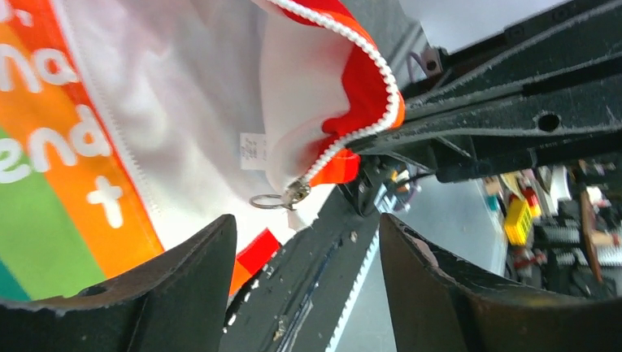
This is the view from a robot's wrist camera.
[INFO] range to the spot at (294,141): 17.0 cm.
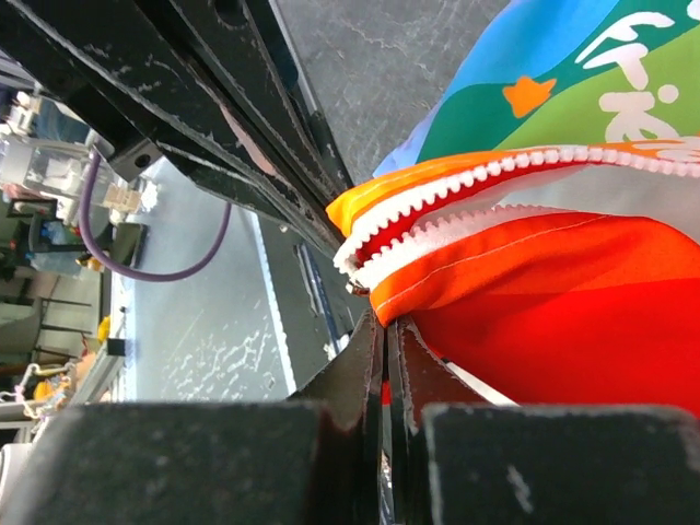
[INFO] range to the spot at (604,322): 12.2 cm.
